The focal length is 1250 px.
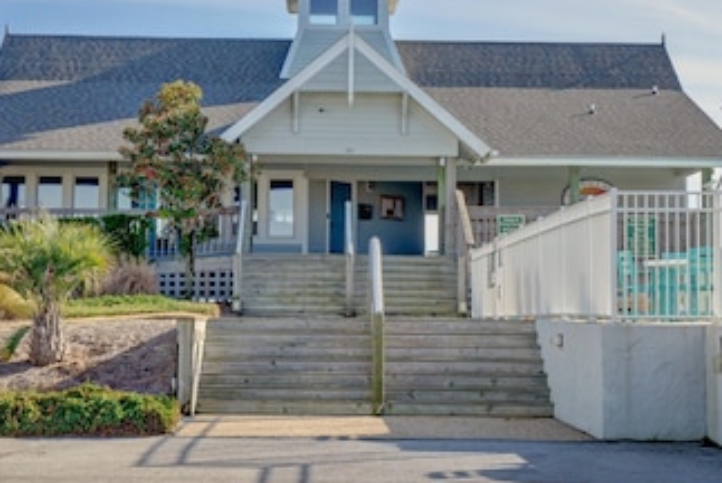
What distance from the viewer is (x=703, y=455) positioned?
1161 cm

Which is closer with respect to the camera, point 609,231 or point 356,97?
point 609,231

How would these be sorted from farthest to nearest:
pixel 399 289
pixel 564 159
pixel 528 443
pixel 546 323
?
1. pixel 564 159
2. pixel 399 289
3. pixel 546 323
4. pixel 528 443

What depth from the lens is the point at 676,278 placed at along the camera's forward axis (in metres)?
12.9

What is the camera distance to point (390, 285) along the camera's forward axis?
2388cm

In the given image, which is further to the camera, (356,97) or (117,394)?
(356,97)

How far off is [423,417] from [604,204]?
135 inches

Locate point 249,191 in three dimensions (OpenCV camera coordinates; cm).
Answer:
(-232, -105, 2594)

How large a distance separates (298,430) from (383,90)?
13839mm

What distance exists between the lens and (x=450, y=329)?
1676cm

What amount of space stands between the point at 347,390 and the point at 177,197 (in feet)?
31.9

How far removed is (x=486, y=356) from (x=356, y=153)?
1075 cm

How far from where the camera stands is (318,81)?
25938 millimetres

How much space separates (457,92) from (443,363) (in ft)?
60.9

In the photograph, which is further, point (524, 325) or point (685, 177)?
point (685, 177)

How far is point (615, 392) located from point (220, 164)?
1337 centimetres

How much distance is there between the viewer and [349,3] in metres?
34.3

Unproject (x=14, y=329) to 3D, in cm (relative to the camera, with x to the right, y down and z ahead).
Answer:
(-487, 123, 1767)

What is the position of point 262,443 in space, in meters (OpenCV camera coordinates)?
(-0.93, 1.90, 11.92)

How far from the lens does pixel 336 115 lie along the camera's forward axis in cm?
2639

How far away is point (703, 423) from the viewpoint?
1253 centimetres

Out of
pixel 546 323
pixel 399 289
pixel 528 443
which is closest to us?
pixel 528 443

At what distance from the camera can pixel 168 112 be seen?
80.3ft
